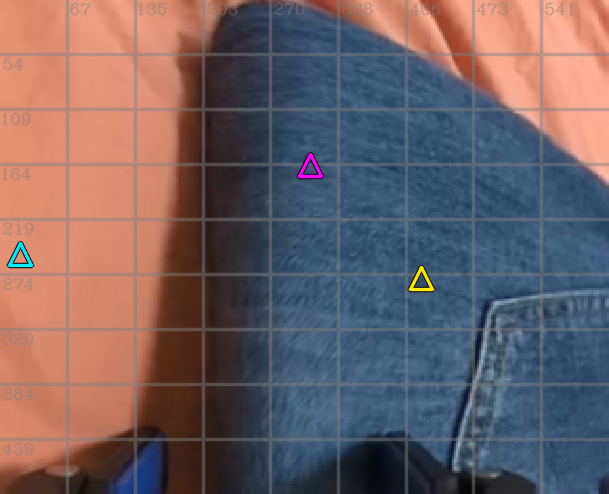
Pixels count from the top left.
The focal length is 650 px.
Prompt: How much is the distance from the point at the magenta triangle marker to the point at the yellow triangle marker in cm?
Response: 5

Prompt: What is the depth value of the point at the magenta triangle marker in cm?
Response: 17

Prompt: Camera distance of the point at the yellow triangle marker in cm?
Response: 18

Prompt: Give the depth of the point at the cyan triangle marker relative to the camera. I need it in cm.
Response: 12

